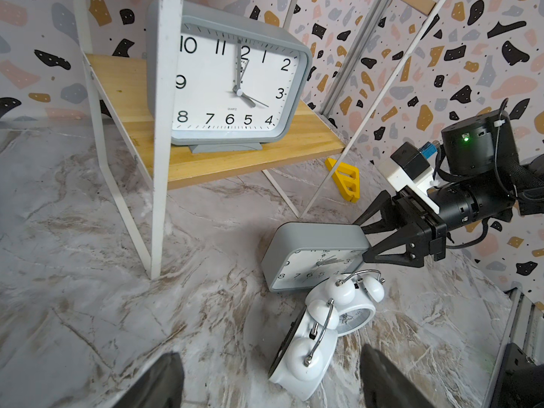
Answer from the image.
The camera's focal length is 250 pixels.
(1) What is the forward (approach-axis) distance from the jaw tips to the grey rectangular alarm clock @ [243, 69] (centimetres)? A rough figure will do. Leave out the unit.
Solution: 19
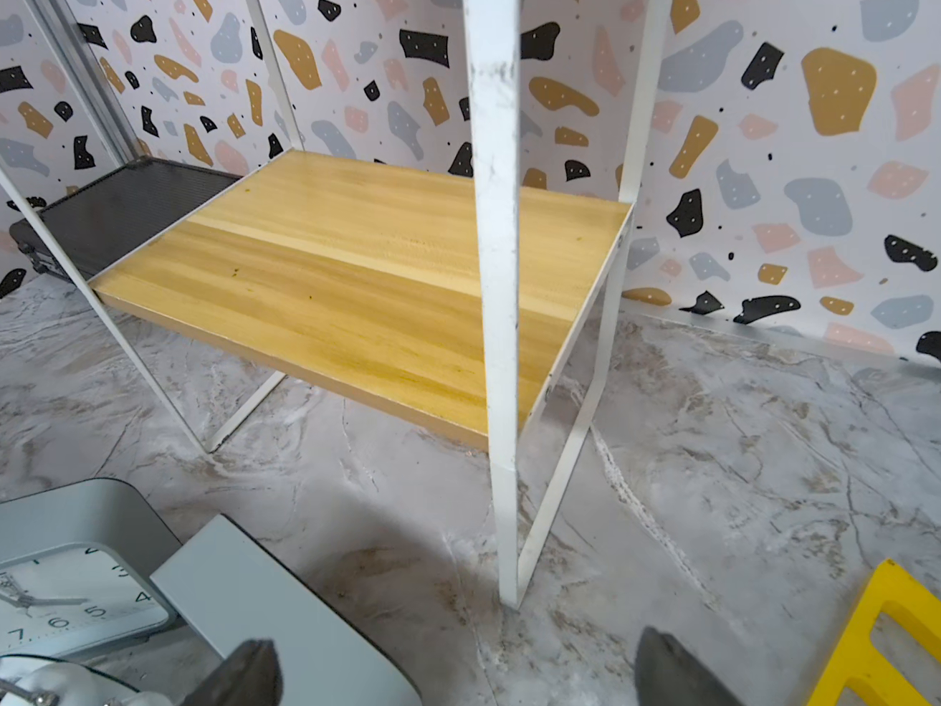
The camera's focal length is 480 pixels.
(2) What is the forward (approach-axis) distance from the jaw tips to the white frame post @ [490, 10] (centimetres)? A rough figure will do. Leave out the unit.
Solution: 5
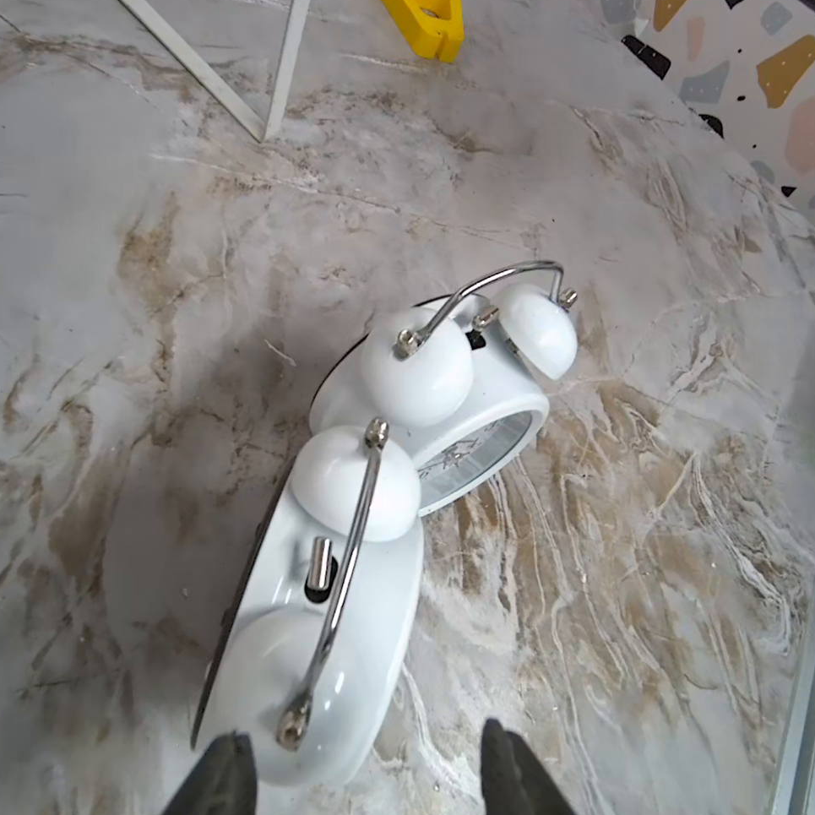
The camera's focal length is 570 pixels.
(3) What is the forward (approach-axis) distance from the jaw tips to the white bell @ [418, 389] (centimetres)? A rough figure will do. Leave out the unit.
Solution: 9
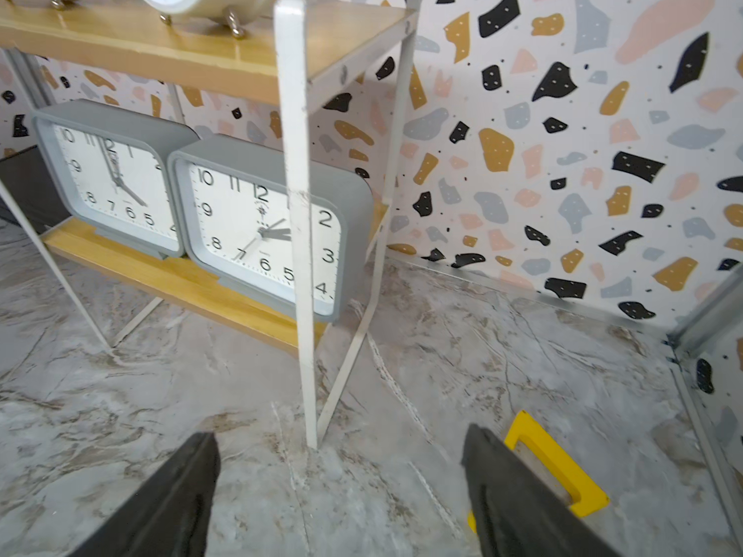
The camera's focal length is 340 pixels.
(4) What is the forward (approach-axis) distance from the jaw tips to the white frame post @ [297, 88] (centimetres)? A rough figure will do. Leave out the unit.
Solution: 8
